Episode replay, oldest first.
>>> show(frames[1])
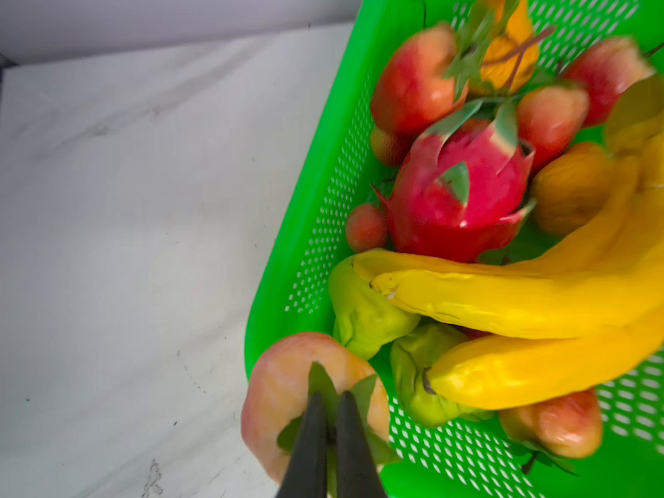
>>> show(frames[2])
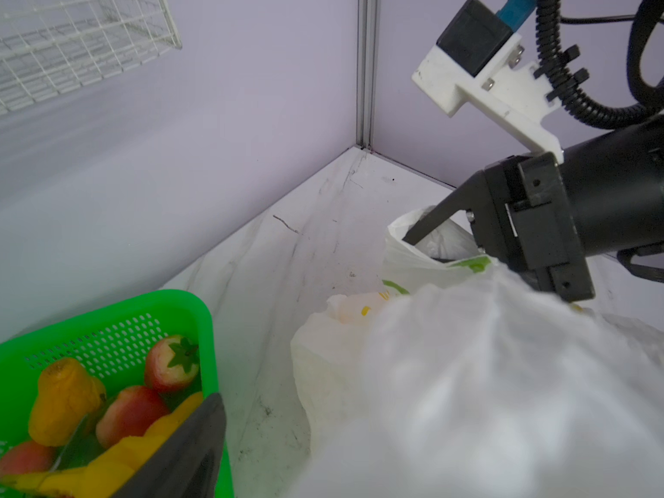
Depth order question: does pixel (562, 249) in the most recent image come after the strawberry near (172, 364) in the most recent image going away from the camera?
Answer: No.
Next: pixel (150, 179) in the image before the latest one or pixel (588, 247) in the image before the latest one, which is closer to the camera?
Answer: pixel (588, 247) in the image before the latest one
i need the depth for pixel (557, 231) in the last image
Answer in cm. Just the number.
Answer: 12.6
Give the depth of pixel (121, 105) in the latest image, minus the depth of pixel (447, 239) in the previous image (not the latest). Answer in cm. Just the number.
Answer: 15.6
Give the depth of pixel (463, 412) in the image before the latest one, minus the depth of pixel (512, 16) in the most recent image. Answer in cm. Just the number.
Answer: 4.1
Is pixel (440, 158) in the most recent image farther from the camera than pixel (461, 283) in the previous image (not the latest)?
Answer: Yes.
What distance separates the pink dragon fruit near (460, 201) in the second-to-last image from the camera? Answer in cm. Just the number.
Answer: 16.9
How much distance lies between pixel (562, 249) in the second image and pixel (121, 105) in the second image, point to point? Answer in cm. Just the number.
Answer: 44.1
